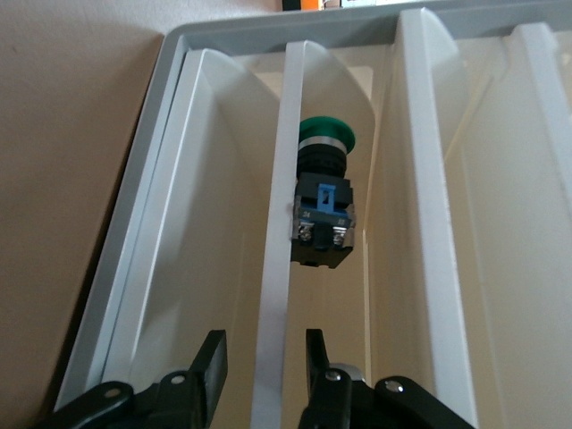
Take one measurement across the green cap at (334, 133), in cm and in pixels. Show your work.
Real size ≈ 3.2 cm
Edges: (300, 126), (354, 138)
Apparent size = √((354 − 300)² + (138 − 126)²) = 55 px
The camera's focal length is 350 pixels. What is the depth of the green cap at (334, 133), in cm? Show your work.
Depth = focal length × real size / apparent size = 350 × 3.2 / 55 = 20.4 cm
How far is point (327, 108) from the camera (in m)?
0.249
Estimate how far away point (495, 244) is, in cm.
21.9
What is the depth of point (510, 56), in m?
0.202
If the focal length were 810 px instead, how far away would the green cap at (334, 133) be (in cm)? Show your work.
Depth = focal length × real size / apparent size = 810 × 3.2 / 55 = 47.1 cm
